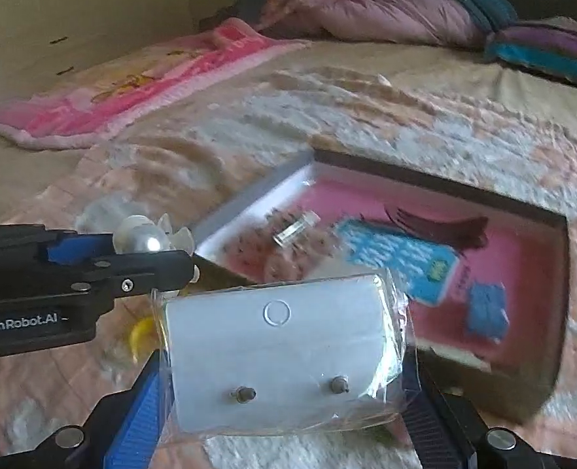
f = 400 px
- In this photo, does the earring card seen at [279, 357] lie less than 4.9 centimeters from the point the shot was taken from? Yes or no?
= No
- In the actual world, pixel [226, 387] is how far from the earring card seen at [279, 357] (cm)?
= 1.6
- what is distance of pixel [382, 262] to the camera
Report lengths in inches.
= 13.6
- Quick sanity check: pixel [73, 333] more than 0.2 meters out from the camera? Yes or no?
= No
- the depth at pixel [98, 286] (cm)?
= 13.2
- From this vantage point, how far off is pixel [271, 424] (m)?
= 0.098
